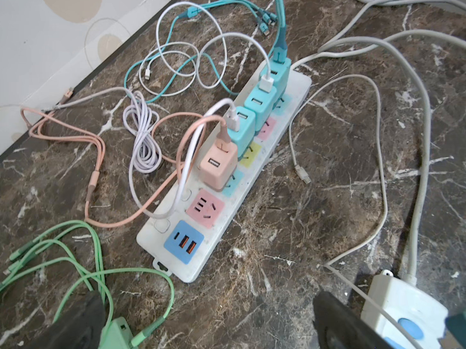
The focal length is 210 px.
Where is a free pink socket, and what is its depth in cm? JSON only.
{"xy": [205, 209], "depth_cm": 24.6}
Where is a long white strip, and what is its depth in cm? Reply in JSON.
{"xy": [201, 254], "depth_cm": 22.9}
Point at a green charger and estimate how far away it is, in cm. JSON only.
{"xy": [115, 347], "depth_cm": 21.0}
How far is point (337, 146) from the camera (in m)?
0.292
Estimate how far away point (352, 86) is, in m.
0.326
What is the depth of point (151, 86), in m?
0.359
